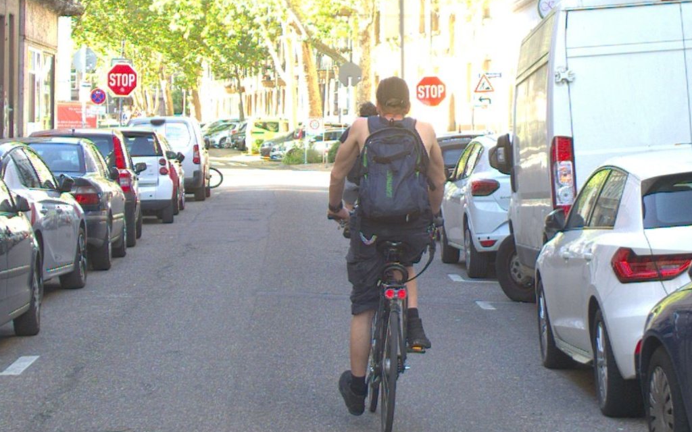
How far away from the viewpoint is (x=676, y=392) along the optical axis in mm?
10386

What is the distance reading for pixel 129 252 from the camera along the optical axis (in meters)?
24.7

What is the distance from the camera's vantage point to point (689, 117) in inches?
645

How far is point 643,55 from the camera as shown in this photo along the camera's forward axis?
1643 cm

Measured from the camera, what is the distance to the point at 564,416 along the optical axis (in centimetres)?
1270

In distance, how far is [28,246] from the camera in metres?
14.3

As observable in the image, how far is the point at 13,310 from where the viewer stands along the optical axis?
48.9 feet

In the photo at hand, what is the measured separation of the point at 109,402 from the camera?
12916 mm
